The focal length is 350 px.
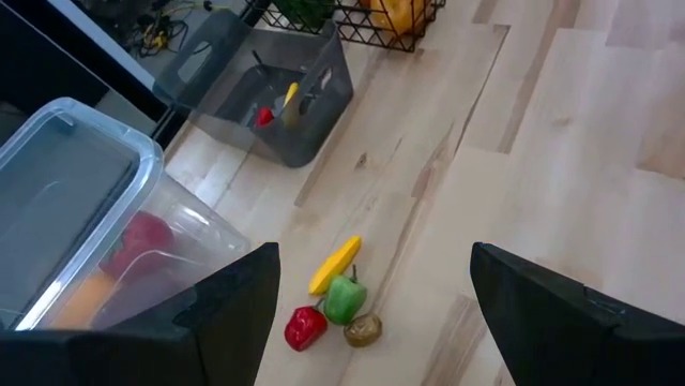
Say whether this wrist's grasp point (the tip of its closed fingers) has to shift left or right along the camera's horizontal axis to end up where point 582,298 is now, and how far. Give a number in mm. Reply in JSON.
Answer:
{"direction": "right", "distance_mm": 37}

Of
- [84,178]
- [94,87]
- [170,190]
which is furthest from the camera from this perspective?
[94,87]

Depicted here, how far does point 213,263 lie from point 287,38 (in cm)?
26.5

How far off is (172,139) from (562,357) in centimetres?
49.8

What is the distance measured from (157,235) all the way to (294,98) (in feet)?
0.520

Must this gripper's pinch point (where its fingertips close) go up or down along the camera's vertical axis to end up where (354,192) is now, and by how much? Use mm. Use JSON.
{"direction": "up", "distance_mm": 23}

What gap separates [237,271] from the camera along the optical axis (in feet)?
0.273

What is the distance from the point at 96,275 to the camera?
0.715 ft

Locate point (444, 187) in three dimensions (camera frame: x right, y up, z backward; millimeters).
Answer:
(88, 8, -308)

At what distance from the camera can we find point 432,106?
350 millimetres

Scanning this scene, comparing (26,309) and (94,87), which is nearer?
(26,309)

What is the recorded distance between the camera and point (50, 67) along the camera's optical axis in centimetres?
181.1

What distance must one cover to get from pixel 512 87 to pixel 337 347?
0.934ft

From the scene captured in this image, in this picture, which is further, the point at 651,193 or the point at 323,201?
the point at 323,201

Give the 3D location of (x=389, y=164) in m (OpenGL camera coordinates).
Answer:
(0.042, 0.031, -0.338)

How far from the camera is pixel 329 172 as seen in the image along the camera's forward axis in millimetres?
357

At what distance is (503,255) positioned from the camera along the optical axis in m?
0.094

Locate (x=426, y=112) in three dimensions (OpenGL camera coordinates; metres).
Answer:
(0.082, 0.085, -0.350)

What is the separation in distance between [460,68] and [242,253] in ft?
0.962

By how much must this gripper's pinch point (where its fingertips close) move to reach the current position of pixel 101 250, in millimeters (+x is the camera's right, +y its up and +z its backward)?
(-155, -13, -94)

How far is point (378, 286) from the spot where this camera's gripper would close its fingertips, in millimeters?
188

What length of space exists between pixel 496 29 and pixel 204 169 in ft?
1.202

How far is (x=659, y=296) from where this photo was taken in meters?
0.224

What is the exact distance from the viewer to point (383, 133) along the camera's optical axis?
35.6 cm

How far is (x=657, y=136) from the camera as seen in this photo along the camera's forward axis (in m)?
0.267

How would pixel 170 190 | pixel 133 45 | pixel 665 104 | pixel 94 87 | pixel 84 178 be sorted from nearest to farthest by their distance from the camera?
pixel 170 190 < pixel 665 104 < pixel 84 178 < pixel 94 87 < pixel 133 45

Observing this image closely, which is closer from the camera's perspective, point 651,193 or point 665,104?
point 651,193
